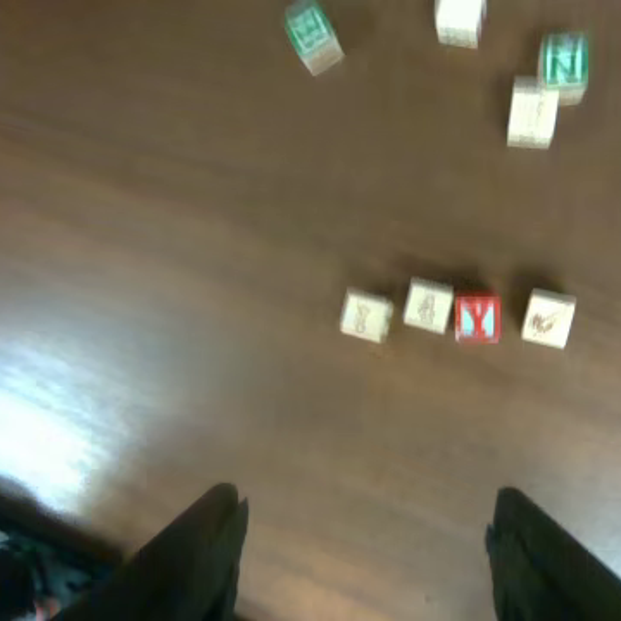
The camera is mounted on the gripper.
To center on the red-marked end block located at (476, 307), the arm must translate right.
The approach depth from the fingertips to the red-marked end block located at (476, 307) is about 11 inches.
